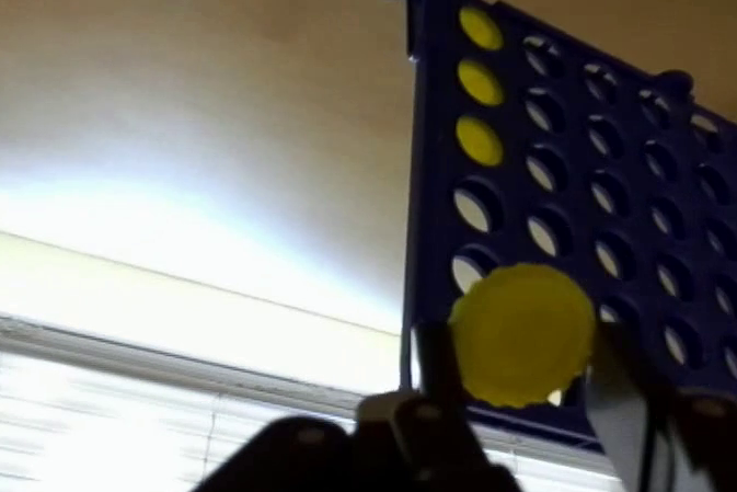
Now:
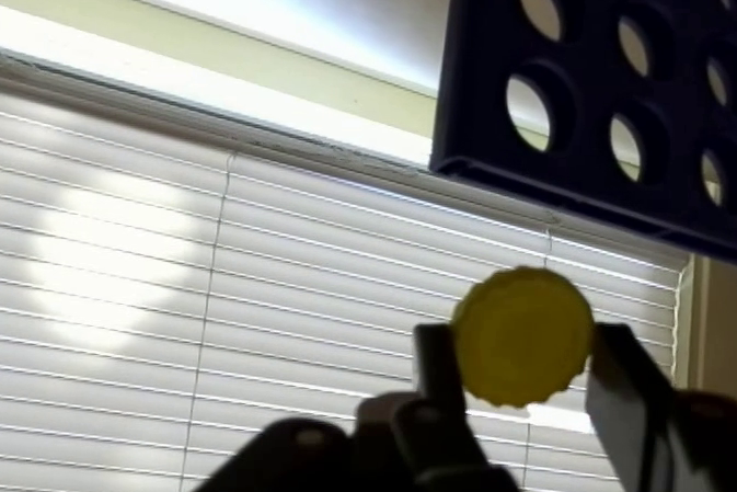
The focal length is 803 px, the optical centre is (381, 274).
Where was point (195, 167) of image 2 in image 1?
[183, 411]
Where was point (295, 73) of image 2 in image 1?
[272, 322]
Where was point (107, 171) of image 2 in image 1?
[102, 417]
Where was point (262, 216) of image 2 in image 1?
hidden
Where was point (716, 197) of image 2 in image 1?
hidden
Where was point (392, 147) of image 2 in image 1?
[362, 382]
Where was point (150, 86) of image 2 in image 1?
[143, 339]
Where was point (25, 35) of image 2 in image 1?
[32, 301]
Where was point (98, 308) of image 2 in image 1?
out of view
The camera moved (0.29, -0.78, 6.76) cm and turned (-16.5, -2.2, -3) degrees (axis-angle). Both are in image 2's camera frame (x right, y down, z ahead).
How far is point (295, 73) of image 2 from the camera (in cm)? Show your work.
In image 1: (272, 322)
Lens distortion: small
With the camera's turn undone = (272, 322) rotated by (16.5, 2.2, 3) degrees = (305, 83)
Disparity in x = 305 - 295 = 10 px
Pixels from centre = 305 - 381 = -76 px
Depth = (focal length · move right - pixels from centre · move ahead) / disparity = (803 · 0.29 - (-76) · 6.76) / 10 = (232.87 - (-513.76)) / 10 = 746.63 / 10 = 74.7 cm
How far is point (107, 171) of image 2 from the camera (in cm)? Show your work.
In image 1: (102, 417)
Lens distortion: small
With the camera's turn undone = (102, 417) rotated by (16.5, 2.2, 3) degrees = (137, 170)
Disparity in x = 137 - 107 = 30 px
Pixels from centre = 137 - 381 = -244 px
Depth = (focal length · move right - pixels from centre · move ahead) / disparity = (803 · 0.29 - (-244) · 6.76) / 30 = (232.87 - (-1649.44)) / 30 = 1882.31 / 30 = 62.7 cm
